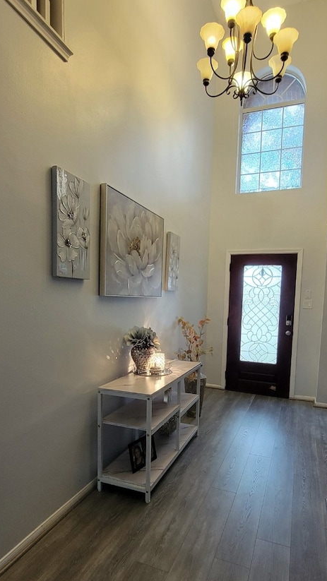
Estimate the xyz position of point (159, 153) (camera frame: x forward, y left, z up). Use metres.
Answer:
(3.02, 0.03, 1.19)

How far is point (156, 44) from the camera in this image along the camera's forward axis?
297 centimetres

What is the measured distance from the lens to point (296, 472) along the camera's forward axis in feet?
7.43

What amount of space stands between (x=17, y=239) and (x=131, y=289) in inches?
40.3

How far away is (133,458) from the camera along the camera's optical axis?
2079mm

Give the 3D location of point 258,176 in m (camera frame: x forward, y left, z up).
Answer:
(4.54, -1.29, 1.52)

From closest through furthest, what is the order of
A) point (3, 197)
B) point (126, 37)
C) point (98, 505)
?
point (3, 197) < point (98, 505) < point (126, 37)

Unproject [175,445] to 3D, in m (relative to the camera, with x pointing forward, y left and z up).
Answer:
(2.45, -0.10, -1.26)

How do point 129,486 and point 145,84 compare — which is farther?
point 145,84

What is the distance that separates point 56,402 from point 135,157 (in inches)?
74.3

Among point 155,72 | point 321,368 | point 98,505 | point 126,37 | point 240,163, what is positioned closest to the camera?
point 98,505

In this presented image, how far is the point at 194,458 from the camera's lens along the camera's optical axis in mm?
2470

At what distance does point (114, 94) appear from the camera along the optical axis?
92.4 inches

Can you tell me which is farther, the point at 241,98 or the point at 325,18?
the point at 325,18

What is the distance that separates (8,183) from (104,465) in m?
1.86

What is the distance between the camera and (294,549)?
1.53 meters

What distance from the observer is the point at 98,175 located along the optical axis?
2153 millimetres

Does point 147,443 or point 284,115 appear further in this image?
point 284,115

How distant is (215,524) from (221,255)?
3.45 metres

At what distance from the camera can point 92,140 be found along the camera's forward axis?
2.11m

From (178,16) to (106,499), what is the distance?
4.30 metres

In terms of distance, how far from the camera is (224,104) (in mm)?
4712

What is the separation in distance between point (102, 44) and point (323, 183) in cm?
302
